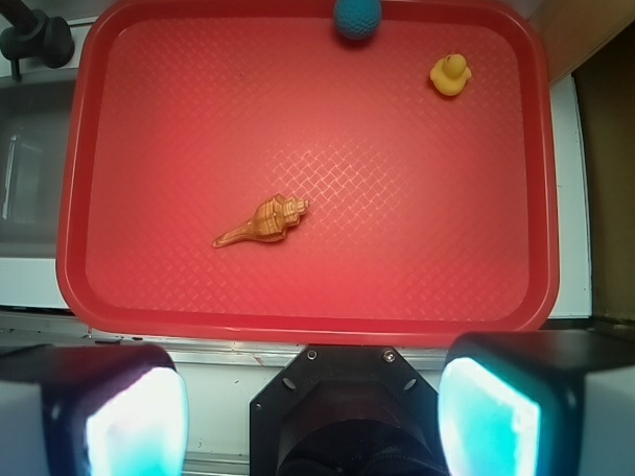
> depth of the ball at 356,15
Use m. Tell me briefly.
The depth is 0.288 m.
> Determine whether the yellow rubber duck at 450,76 is positioned at a distance of less than 0.7 m from the camera. True or false?
true
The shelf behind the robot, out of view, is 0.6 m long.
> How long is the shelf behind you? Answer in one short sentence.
The shelf behind me is 0.6 m long.
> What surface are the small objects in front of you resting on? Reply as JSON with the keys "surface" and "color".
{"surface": "tray", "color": "red"}
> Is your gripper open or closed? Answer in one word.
Open
> What's the camera depth reading for the tray at 78,195? Use m. Tell me briefly.
Its depth is about 0.289 m.
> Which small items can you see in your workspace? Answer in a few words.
A seashell, a toy duck and a blue ball.
> What's the as-the-crow-flies distance from the yellow rubber duck at 450,76 to the ball at 356,15? Use m. Tell me briefly.
It comes to 0.097 m.
